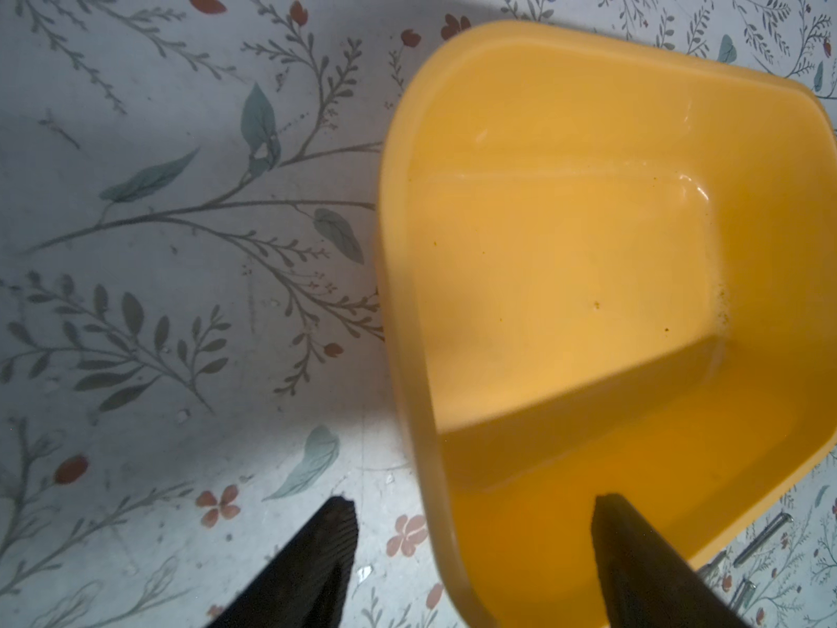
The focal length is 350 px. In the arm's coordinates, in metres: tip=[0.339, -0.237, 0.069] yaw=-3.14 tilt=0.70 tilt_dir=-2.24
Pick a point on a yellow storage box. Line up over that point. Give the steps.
Yellow storage box: pixel (567, 245)
Going straight down, the gripper lands at: (409, 453)
Offset right in the image ≈ 0.076 m
Offset up in the image ≈ 0.086 m
Image right, in the arm's axes = (cos(yaw), sin(yaw)) = (cos(-3.14), sin(-3.14)) = (-1.000, -0.002)
Image up, in the arm's axes = (-sin(yaw), cos(yaw)) = (0.002, -1.000)
Move = offset right × image right + offset up × image up = 0.076 × (-1.000, -0.002) + 0.086 × (0.002, -1.000) = (-0.076, -0.086) m
New position = tip + move = (0.339, -0.237) + (-0.076, -0.086) = (0.263, -0.323) m
Distance to move = √((-0.076)² + (-0.086)²) = 0.115 m
Lined up before the move (within 0.02 m)? 0.115 ≥ 0.02, so no
